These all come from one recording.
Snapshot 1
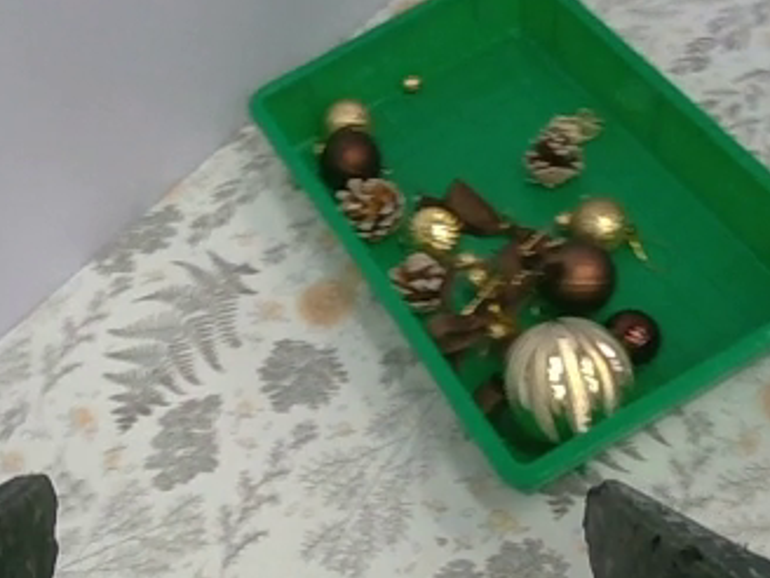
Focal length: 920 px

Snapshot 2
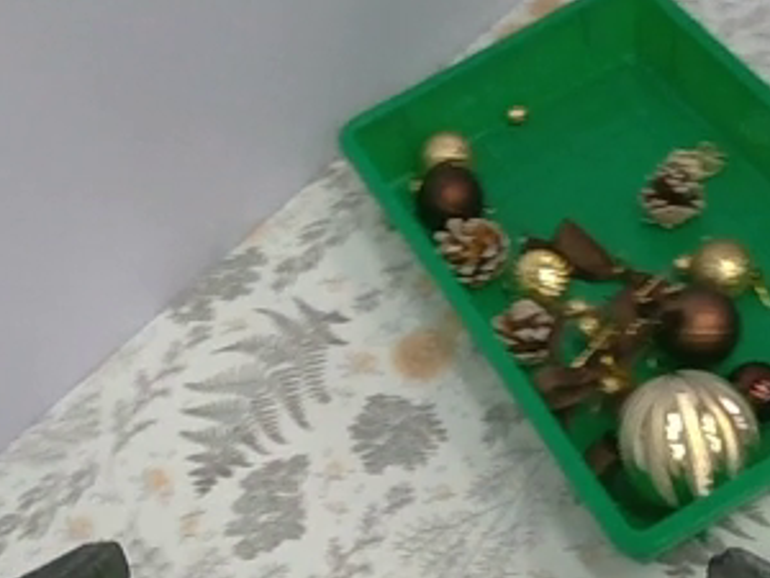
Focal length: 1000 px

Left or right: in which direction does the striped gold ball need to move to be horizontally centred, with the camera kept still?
Left
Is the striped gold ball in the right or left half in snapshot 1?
Right
